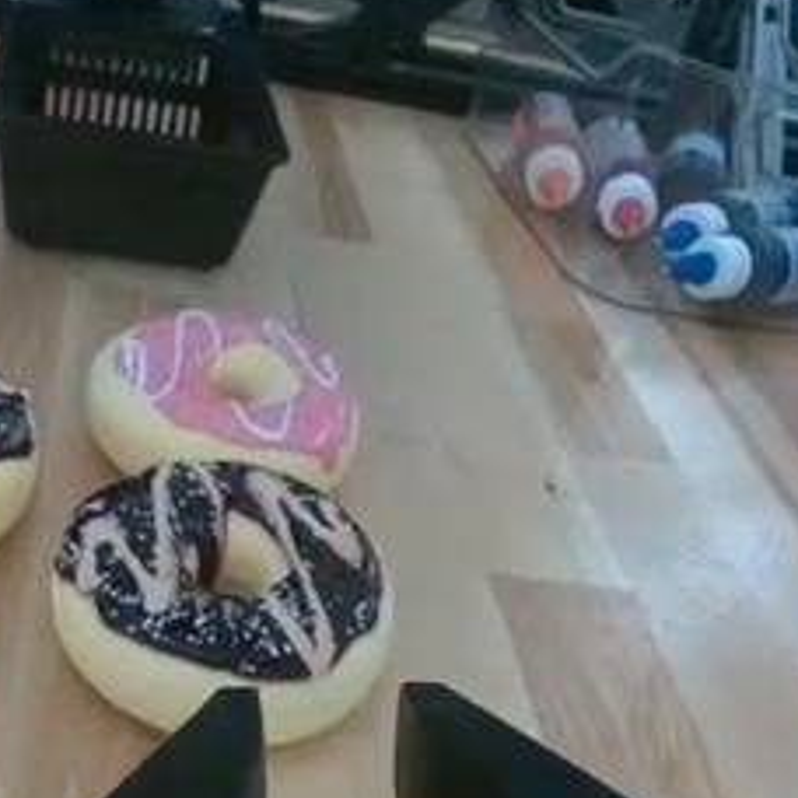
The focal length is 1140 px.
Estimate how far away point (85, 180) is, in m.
0.418
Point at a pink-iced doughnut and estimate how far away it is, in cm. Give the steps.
Position in the image: (222, 400)
Edges: (92, 384), (354, 403)
Size in pixels = sqrt((354 - 92)^2 + (403 - 384)^2) = 263 px
True size ≈ 7.8 cm
Distance from the camera = focal length * true size / size in pixels = 1140 * 7.8 / 263 = 33.8 cm
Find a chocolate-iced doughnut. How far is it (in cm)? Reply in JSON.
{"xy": [222, 586], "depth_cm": 27.9}
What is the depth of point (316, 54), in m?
0.678
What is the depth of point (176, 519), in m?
0.277
